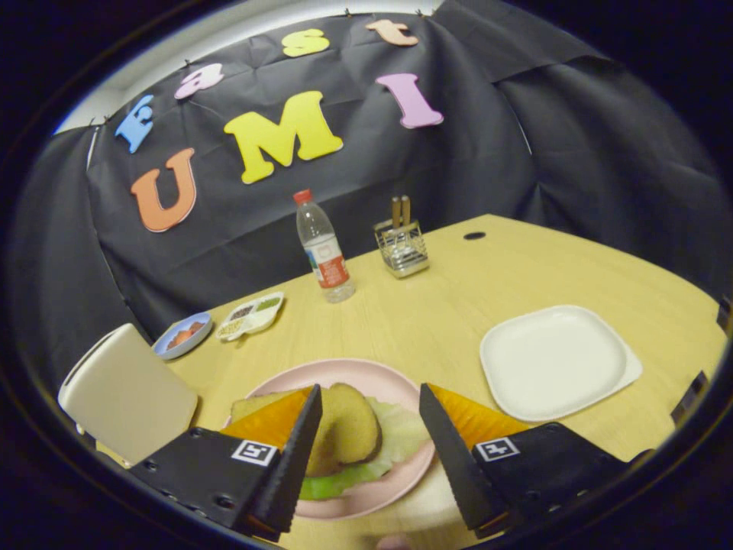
[INFO] foreground pick, pixel (284, 354) vs the bread slice near (345, 431): The bread slice near (345, 431).
[INFO] the white tray near (553, 363) depth estimate: 16.6 centimeters.
[INFO] depth at pixel (523, 186): 76.6 centimeters.
[INFO] estimated depth of pixel (508, 385): 17.0 centimeters.
[INFO] lens-to-pixel (234, 383) distance: 30.6 centimeters.
[INFO] distance camera to pixel (340, 252): 45.5 centimeters.
[INFO] depth margin pixel (503, 150) over pixel (489, 375): 53.1 centimeters.
